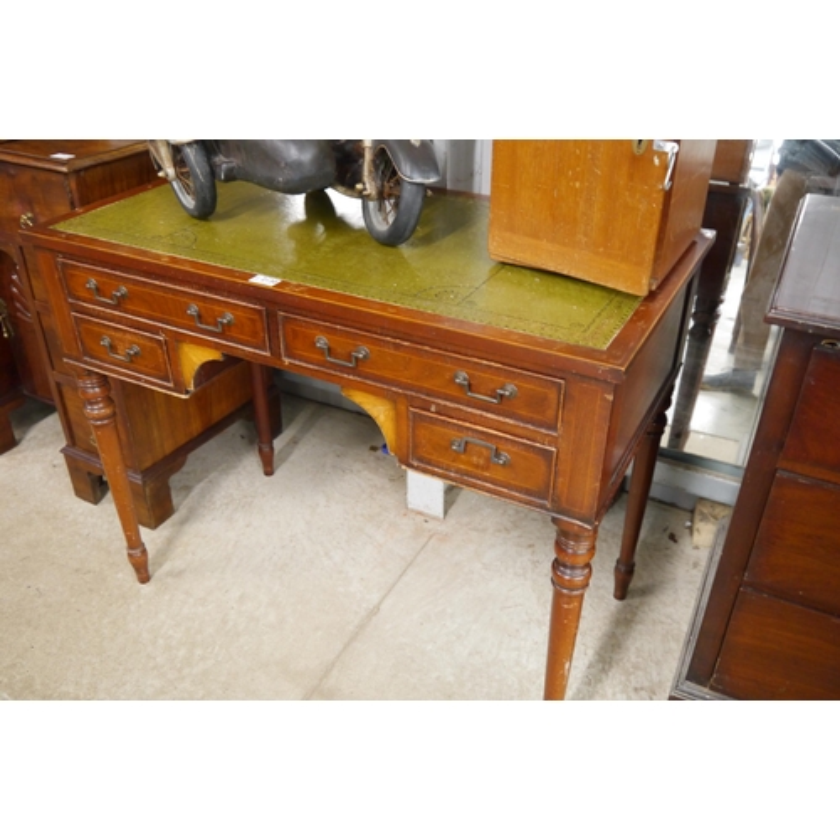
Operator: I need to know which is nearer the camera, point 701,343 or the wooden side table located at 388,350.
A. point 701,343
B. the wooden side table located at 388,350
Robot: B
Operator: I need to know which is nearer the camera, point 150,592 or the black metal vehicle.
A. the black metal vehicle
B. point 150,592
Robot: A
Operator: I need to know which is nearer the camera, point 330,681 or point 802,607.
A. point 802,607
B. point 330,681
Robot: A
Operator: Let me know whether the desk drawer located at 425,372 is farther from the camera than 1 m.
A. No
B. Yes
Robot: B
